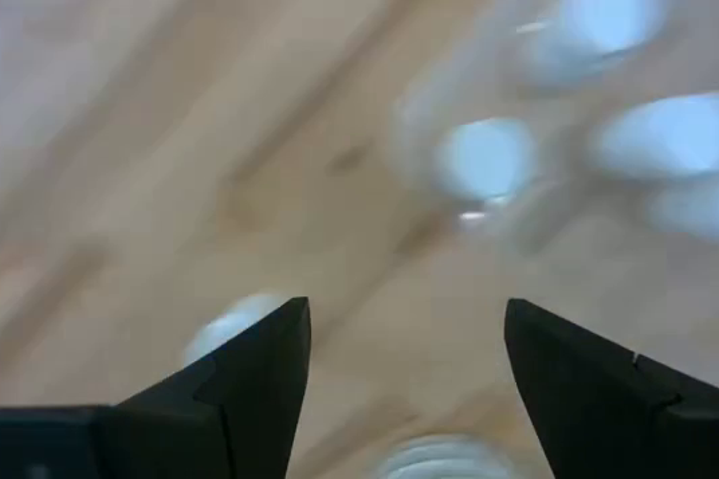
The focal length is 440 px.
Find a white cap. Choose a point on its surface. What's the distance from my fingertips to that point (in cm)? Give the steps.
Where the fingertips would meet: at (410, 317), depth ~ 11.0 cm
White cap: at (683, 136), depth ~ 21.9 cm
Forward = object depth - fingertip depth = 21.9 - 11.0 = 10.9 cm
Right of the fingertips ~ 14.9 cm
Down from the fingertips ~ -7.3 cm
Total distance = sqrt(forward**2 + right**2 + down**2) = sqrt(10.9**2 + 14.9**2 + (-7.3)**2) = 19.9 cm
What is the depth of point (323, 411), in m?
0.341
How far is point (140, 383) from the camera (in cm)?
34.5
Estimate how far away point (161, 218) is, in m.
0.324
